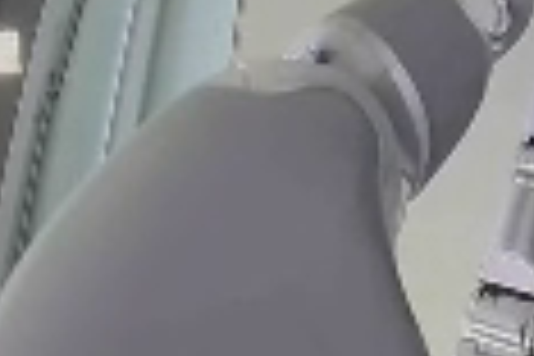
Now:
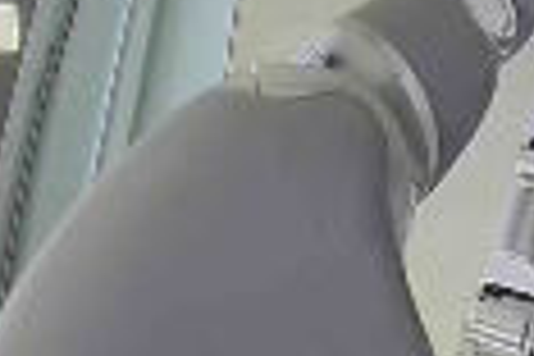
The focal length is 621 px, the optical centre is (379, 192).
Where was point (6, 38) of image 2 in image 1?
[7, 64]
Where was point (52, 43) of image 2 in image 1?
[53, 69]
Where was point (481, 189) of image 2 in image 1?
[477, 187]
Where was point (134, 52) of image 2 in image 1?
[134, 75]
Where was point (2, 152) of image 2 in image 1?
[6, 178]
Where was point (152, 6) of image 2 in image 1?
[151, 29]
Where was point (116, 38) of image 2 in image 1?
[116, 62]
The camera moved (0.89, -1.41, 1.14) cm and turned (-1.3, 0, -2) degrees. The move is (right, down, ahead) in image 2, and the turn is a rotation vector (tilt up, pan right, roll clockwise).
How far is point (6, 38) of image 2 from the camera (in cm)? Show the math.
Same point in image 1: (7, 64)
Lens distortion: too large to triangulate
Estimated depth ~ 137.8 cm
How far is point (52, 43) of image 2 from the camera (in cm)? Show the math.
Same point in image 1: (53, 69)
Lens distortion: too large to triangulate
Estimated depth ~ 179.9 cm
